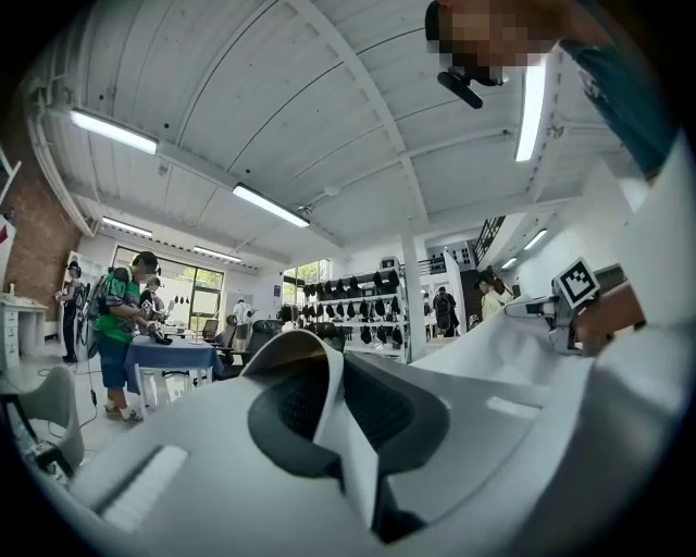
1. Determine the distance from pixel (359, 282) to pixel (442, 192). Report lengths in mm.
My estimate is 2060 millimetres.
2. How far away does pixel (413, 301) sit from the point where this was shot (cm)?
Depth: 267.7 centimetres.
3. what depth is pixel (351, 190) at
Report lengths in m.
2.277 metres from the camera.
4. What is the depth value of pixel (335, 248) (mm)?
Maybe 3863 millimetres.
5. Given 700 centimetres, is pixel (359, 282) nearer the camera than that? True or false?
true
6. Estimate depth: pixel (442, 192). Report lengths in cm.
Its depth is about 216.7 centimetres.
